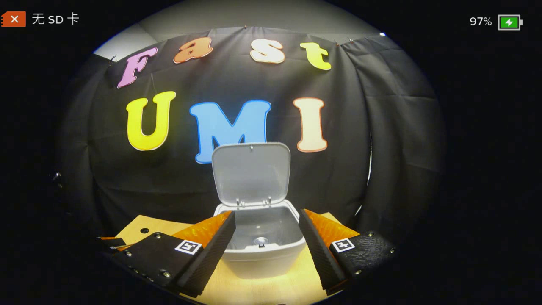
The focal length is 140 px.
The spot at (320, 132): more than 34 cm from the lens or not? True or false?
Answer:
true
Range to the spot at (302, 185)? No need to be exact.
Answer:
67 cm
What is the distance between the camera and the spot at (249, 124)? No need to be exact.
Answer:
56 cm
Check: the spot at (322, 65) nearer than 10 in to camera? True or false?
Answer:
false
